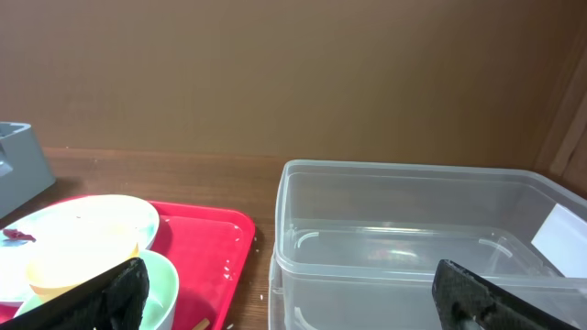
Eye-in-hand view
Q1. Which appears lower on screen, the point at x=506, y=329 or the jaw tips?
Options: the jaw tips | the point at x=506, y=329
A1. the point at x=506, y=329

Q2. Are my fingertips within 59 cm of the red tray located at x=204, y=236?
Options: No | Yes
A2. Yes

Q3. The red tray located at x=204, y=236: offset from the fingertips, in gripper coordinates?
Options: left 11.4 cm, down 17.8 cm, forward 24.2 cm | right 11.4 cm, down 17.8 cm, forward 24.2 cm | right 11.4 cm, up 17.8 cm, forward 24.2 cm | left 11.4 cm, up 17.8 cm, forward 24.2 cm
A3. left 11.4 cm, down 17.8 cm, forward 24.2 cm

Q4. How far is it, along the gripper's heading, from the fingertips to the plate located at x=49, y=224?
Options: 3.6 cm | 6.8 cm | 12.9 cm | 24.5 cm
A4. 24.5 cm

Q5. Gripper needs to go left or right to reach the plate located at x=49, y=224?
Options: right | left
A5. left

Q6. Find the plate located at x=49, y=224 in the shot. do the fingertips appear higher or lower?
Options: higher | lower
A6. lower

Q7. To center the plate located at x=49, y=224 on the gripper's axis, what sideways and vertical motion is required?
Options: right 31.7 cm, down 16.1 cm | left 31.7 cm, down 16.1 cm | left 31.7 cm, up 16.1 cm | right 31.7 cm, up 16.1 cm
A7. left 31.7 cm, down 16.1 cm

